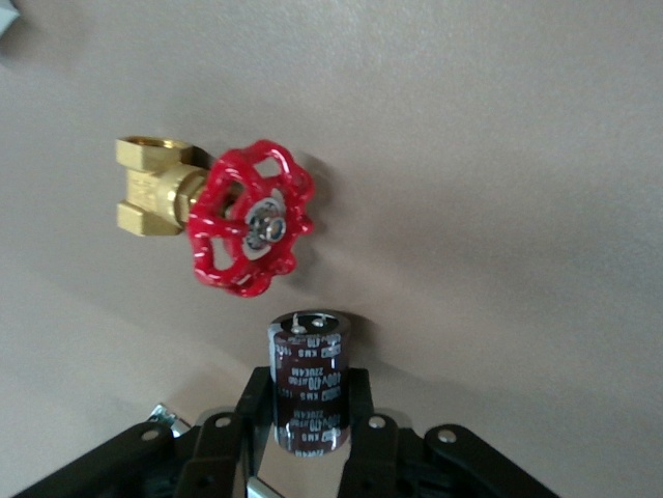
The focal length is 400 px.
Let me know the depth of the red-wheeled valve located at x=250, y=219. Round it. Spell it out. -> Twelve centimetres
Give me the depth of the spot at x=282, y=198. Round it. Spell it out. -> Fourteen centimetres
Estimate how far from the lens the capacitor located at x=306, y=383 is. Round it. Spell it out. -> Fourteen centimetres
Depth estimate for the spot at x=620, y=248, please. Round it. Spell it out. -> Thirteen centimetres
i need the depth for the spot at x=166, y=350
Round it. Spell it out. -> Twenty centimetres
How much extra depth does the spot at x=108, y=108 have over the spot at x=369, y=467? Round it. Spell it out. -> Seven centimetres
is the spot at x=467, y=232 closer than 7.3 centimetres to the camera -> No
